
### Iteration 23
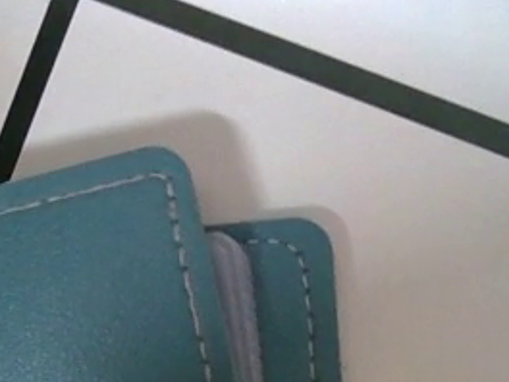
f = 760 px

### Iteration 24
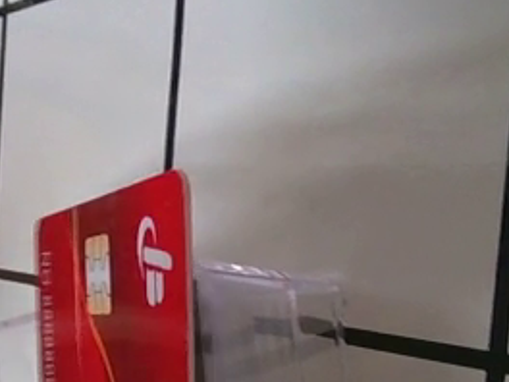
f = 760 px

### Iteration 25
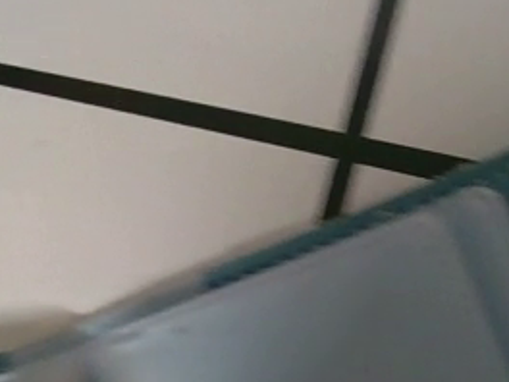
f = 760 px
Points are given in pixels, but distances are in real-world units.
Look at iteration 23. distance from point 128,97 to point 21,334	3.6 cm
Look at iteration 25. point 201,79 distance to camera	12.8 cm
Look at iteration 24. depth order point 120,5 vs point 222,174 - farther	point 120,5
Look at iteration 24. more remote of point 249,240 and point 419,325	point 249,240
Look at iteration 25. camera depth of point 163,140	13.0 cm
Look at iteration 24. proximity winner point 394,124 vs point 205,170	point 394,124
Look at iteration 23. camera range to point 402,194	10.2 cm
